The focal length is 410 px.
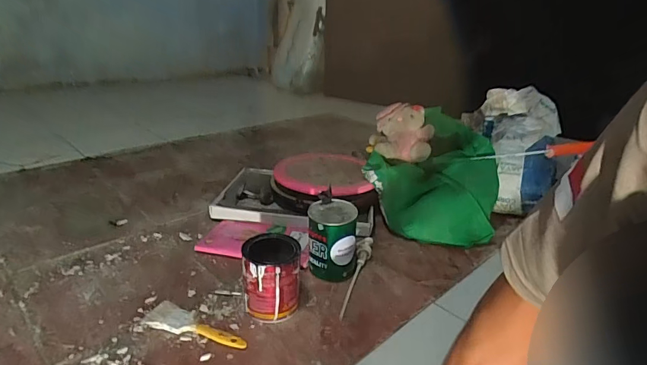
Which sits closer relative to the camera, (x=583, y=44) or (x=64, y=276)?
(x=64, y=276)

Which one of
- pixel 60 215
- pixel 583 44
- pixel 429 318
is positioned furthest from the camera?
pixel 583 44

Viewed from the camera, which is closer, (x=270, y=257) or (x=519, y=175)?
(x=270, y=257)

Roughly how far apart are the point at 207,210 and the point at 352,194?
370 mm

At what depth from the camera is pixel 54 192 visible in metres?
1.149

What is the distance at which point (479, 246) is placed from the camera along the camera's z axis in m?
0.965

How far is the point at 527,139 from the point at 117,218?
3.672ft

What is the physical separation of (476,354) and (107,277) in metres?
0.710

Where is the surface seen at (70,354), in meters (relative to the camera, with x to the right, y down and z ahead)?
(-0.391, 0.266, 0.638)

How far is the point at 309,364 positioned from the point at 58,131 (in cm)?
159.4

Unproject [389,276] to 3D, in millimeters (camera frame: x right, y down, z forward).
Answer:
(138, 198, 865)

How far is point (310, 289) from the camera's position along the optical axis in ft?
2.705

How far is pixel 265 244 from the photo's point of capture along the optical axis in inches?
31.34

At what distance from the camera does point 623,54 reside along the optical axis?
4.030 feet

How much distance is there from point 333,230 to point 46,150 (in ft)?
4.424

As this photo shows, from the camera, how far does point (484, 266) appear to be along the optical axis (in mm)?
901

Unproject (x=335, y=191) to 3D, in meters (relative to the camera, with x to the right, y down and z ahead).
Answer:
(0.030, 0.021, 1.024)

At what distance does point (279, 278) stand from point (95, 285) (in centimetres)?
38.1

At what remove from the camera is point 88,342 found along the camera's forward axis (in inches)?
26.15

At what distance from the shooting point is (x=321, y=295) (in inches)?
31.75

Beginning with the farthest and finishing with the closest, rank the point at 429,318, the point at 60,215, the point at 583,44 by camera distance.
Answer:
the point at 583,44
the point at 60,215
the point at 429,318

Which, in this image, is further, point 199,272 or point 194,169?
point 194,169

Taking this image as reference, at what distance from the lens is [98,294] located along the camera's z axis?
2.520ft
